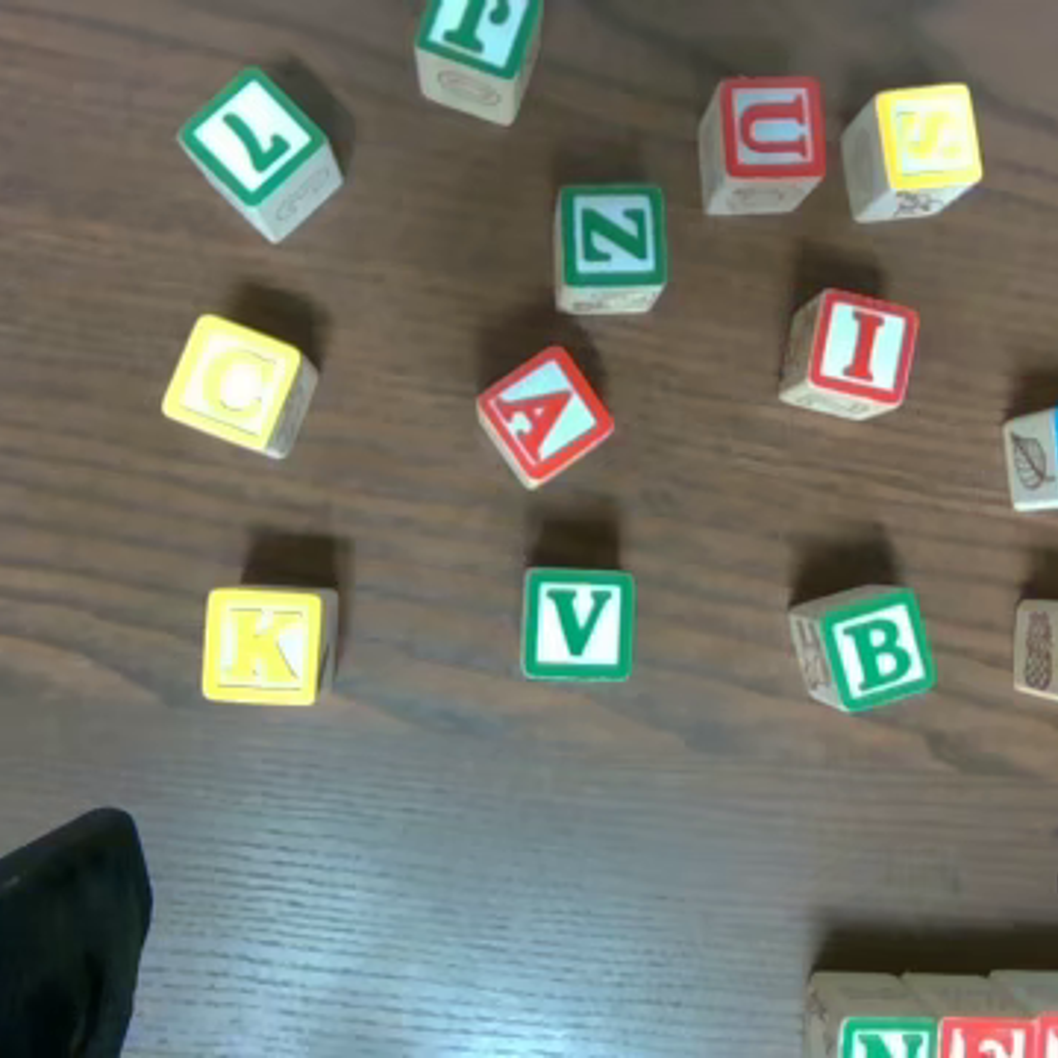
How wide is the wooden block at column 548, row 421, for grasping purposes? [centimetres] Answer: I'd estimate 3.1 cm.
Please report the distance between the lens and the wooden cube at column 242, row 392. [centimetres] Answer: Maybe 25.8 cm.
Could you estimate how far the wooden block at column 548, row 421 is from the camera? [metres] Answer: Around 0.267 m.
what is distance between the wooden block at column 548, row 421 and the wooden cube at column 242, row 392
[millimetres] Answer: roughly 83 mm
